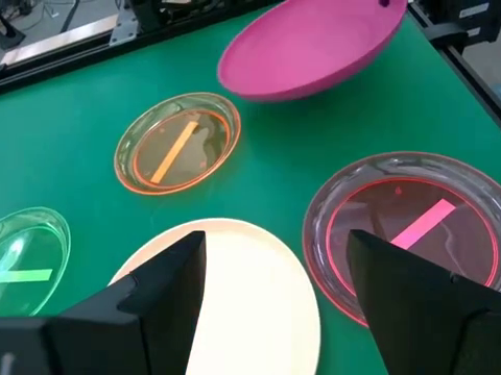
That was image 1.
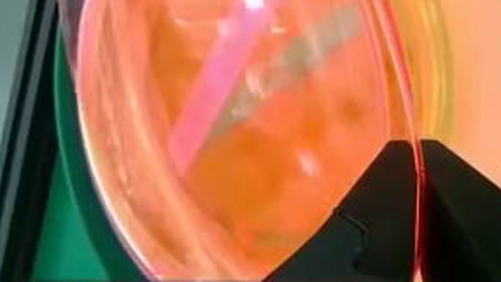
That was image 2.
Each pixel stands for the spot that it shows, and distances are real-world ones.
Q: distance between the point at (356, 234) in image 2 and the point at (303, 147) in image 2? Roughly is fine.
approx 7 cm

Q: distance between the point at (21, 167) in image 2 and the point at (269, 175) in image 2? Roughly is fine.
About 21 cm.

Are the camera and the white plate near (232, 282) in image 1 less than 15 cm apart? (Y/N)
N

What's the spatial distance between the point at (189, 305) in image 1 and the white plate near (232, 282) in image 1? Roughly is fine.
It comes to 19 cm.

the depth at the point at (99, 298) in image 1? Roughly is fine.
It's about 6 cm away.

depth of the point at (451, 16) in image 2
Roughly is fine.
Looks like 16 cm.

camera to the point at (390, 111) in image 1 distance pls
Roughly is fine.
I'd say 34 cm.

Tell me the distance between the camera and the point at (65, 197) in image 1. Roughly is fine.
The camera is 40 cm from the point at (65, 197) in image 1.

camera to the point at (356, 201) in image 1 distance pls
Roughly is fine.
Looks like 29 cm.

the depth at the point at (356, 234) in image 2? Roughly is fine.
That's 7 cm.

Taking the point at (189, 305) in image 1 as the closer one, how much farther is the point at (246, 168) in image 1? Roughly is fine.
That's about 26 cm.

